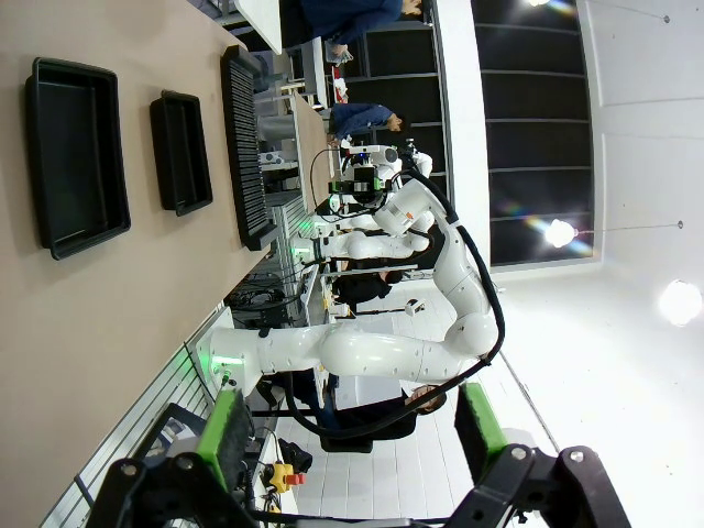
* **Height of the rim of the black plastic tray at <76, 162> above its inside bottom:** 2.8 centimetres
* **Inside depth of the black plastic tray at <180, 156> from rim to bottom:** 2.6 centimetres
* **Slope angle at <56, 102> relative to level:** 1°
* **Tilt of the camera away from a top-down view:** 87°
